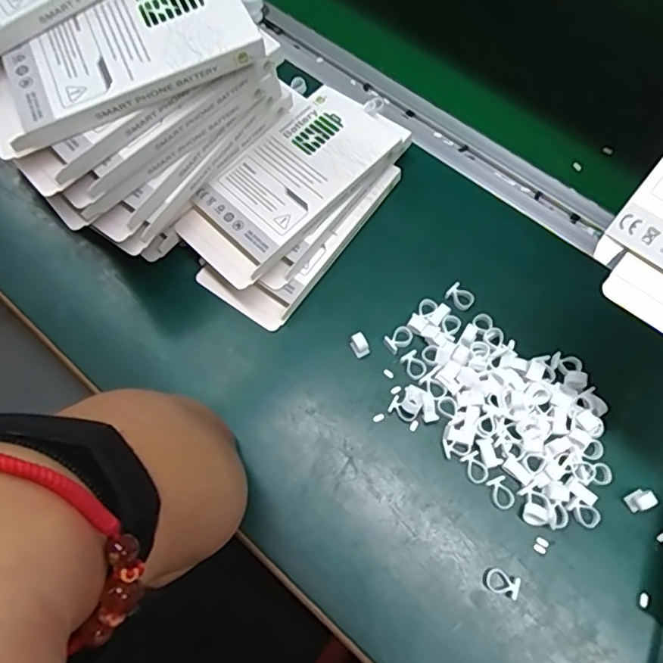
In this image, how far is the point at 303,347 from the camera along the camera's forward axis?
0.38 meters

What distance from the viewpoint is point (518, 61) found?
0.82 metres

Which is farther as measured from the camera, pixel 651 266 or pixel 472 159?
pixel 472 159

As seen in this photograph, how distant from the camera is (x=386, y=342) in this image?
36.8 centimetres

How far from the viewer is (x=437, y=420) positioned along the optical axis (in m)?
0.35

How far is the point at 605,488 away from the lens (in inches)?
12.96

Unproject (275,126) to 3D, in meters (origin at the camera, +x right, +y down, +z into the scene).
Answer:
(-0.040, -0.145, 0.389)

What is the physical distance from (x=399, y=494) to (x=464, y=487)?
0.130 ft

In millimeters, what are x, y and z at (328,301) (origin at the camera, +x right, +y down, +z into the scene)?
(-2, -21, 387)

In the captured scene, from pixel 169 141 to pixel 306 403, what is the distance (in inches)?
7.04

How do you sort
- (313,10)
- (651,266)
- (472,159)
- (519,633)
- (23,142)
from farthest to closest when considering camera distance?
(313,10) → (472,159) → (519,633) → (23,142) → (651,266)

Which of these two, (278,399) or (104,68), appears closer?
(104,68)

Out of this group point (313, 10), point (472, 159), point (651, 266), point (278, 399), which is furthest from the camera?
point (313, 10)

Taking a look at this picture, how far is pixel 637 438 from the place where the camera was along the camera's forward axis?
0.34 metres

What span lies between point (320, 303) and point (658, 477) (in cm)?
23.7

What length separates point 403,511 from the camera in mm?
334

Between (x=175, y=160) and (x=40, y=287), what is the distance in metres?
0.15

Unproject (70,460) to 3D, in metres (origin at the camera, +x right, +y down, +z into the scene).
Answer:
(-0.069, 0.034, 0.146)

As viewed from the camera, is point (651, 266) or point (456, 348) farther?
point (456, 348)

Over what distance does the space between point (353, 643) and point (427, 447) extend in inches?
4.68

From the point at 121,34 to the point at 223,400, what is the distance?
8.74 inches

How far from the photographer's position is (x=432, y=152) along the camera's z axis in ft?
1.35

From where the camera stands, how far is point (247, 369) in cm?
37.4
